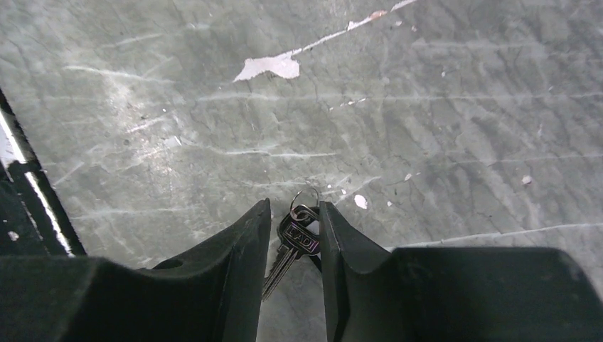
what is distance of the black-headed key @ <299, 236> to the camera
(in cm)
15.6 centimeters
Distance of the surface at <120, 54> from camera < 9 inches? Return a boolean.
true
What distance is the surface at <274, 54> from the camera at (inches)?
6.2 inches
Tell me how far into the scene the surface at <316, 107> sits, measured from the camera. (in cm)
15.9 centimeters
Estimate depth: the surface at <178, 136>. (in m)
0.153 meters
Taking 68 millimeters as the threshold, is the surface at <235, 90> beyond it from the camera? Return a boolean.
true
